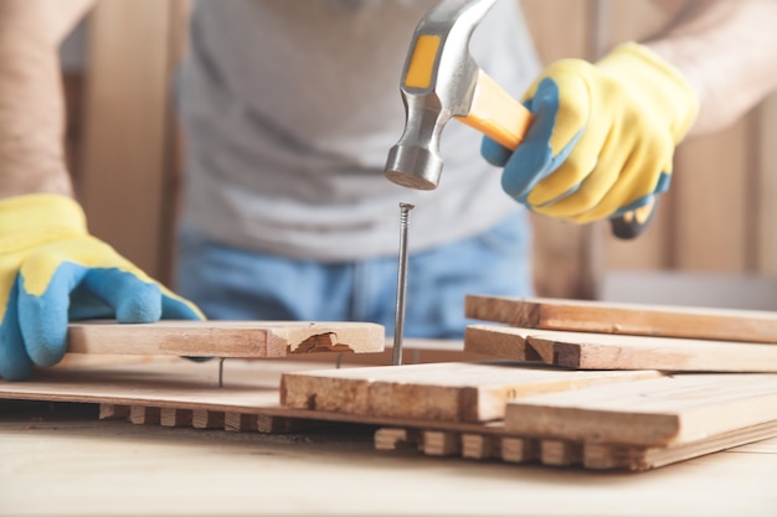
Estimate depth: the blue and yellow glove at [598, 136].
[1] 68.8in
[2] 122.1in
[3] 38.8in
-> 3
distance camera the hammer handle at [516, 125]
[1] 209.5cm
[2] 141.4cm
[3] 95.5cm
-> 3
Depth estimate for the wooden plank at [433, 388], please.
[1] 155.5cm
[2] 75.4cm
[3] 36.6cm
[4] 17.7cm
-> 2
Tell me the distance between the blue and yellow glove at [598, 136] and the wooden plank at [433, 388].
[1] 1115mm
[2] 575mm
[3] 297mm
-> 3
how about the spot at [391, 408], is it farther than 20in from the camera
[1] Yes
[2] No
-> 1
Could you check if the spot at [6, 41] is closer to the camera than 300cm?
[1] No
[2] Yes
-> 2
